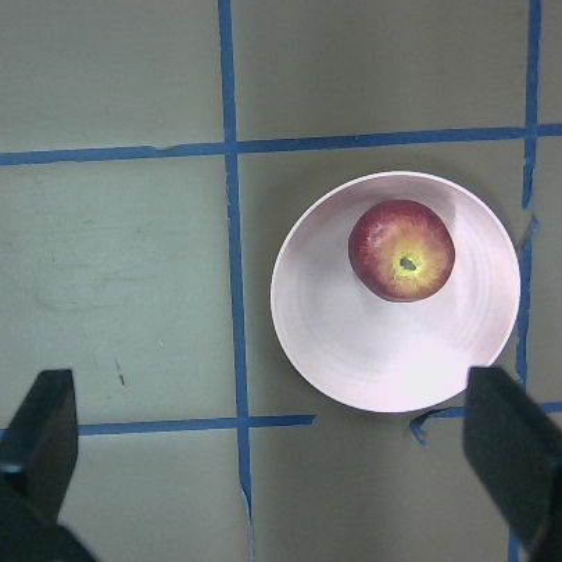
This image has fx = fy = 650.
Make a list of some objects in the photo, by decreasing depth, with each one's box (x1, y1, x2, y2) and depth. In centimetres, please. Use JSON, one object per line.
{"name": "pink plate", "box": [271, 172, 520, 412], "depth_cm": 53.9}
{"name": "red apple", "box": [348, 200, 455, 303], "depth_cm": 45.8}

